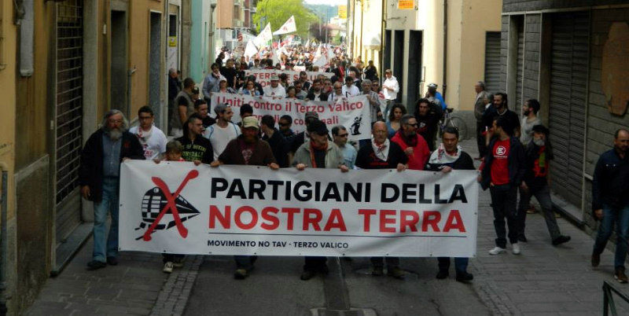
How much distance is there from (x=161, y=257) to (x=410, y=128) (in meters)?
3.15

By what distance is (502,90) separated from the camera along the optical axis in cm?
2025

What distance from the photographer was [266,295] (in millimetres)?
10078

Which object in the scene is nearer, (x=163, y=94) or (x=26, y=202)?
(x=26, y=202)

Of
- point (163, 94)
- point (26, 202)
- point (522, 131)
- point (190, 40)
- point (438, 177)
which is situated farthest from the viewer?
point (190, 40)

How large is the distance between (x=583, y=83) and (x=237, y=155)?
613 cm

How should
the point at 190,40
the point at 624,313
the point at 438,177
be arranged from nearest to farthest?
the point at 624,313, the point at 438,177, the point at 190,40

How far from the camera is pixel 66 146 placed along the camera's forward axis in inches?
474

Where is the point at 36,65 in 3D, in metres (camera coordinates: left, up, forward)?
(2.53, 0.84, 9.40)

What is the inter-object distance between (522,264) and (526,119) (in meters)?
3.65

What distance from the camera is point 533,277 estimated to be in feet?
36.1

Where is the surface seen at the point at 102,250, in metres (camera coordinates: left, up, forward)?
(2.20, -0.96, 10.71)

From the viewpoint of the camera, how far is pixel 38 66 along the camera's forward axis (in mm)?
9461

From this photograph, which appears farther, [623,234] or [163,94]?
[163,94]

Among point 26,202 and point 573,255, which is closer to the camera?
point 26,202

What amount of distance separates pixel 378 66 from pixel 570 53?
30.6 m

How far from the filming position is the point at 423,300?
1000cm

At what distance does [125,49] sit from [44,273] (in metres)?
6.86

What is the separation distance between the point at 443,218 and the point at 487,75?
16395 millimetres

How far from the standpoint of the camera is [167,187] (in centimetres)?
1033

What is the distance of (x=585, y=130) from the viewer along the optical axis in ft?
45.8

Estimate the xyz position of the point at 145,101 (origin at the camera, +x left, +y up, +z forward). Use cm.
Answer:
(318, 105, 1938)

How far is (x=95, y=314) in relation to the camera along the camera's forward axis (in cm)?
901
